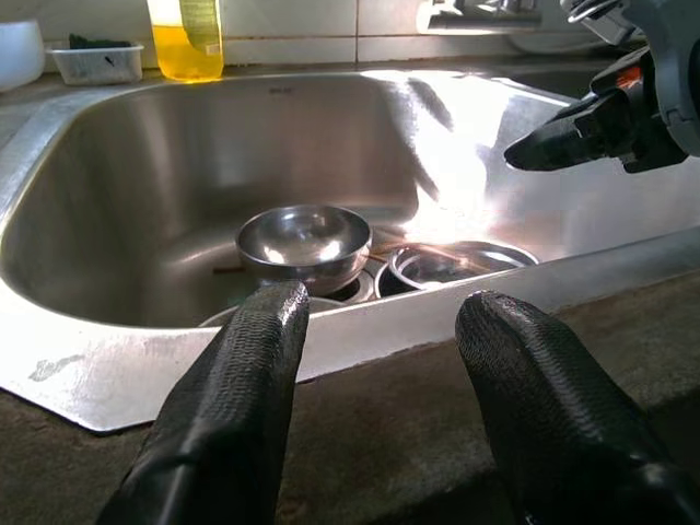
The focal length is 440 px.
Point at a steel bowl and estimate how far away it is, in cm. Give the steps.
Pixel: (314, 245)
Opposite edges: (238, 233), (367, 259)
Size in pixels = sqrt((367 - 238)**2 + (259 - 233)**2) = 132 px
Actual size ~ 14.6 cm
Depth = focal length * actual size / size in pixels = 440 * 14.6 / 132 = 48.7 cm
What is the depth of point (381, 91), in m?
0.56
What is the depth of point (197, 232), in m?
0.51
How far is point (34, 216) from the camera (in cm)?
21.9
